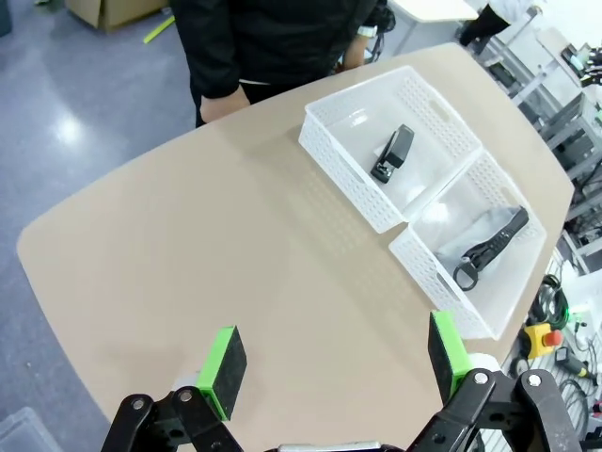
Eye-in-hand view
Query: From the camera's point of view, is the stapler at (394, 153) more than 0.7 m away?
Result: no
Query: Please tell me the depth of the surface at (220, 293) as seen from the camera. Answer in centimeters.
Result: ~39.7 cm
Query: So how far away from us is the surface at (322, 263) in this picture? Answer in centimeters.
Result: ~45.5 cm
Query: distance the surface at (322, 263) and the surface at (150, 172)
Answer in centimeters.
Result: ~26.4 cm
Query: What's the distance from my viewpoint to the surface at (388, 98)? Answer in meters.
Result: ~0.626 m
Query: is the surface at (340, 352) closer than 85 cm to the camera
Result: yes
